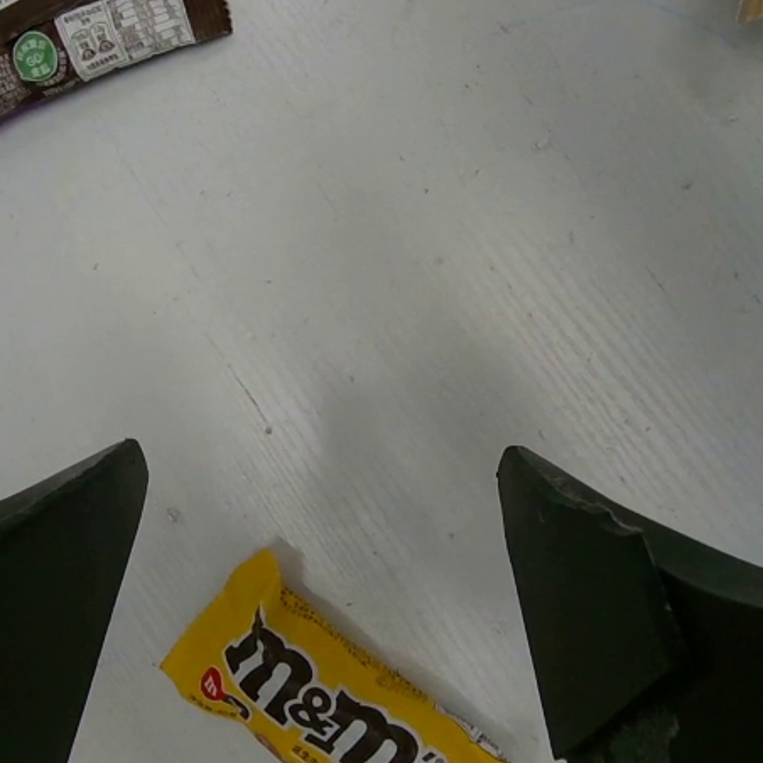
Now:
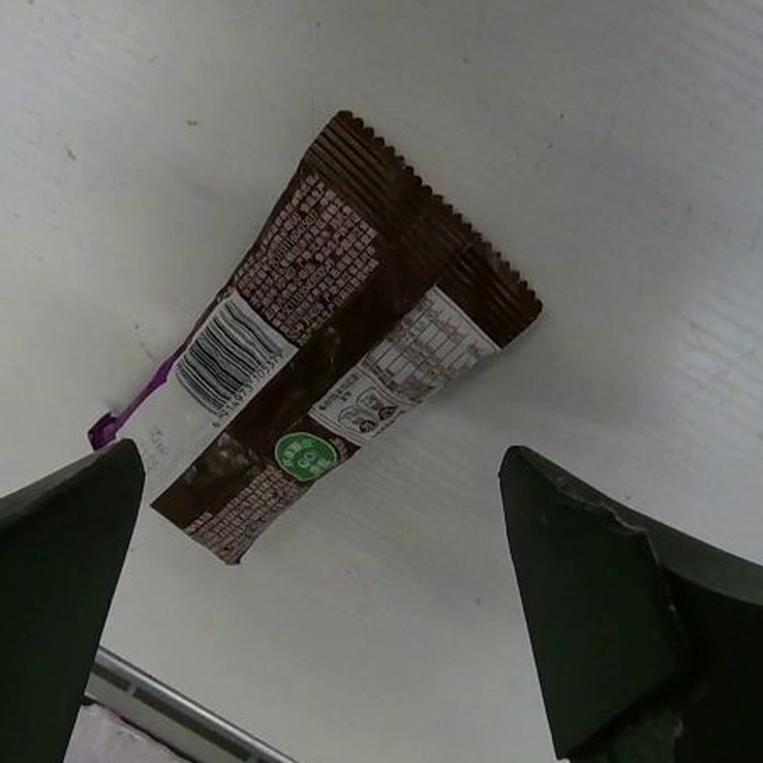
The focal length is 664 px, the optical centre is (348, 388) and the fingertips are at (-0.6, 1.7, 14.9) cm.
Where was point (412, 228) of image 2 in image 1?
out of view
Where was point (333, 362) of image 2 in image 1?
out of view
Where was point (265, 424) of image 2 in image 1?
[21, 20]
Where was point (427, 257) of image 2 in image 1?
out of view
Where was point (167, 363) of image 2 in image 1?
out of view
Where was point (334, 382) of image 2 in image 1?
[83, 4]
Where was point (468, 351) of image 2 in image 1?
[174, 29]
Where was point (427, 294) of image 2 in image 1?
out of view
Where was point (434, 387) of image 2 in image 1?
[144, 46]
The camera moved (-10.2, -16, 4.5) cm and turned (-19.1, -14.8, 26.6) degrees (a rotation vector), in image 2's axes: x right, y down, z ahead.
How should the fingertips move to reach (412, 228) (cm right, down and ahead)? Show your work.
Match in image 1: out of view, so can't triangulate
Estimated depth ≈ 14.7 cm
Right of the camera = (x - centre x) × depth / focal length = (412 - 348) × 14.7 / 664 = 1.4 cm
Down from the camera = (y - centre y) × depth / focal length = (228 - 388) × 14.7 / 664 = -3.5 cm
From the fingertips = (right, down, depth) - fingertips = (1.4, -3.5, 14.7) - (-0.6, 1.7, 14.9) = (2.0, -5.2, -0.2) cm
Is that point where the fingertips would close? no
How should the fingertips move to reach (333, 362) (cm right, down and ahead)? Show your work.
Match in image 1: out of view, so can't triangulate
Estimated depth ≈ 15.7 cm
Right of the camera = (x - centre x) × depth / focal length = (333 - 348) × 15.7 / 664 = -0.4 cm
Down from the camera = (y - centre y) × depth / focal length = (362 - 388) × 15.7 / 664 = -0.6 cm
From the fingertips = (right, down, depth) - fingertips = (-0.4, -0.6, 15.7) - (-0.6, 1.7, 14.9) = (0.2, -2.3, 0.8) cm
Is that point where the fingertips would close? no
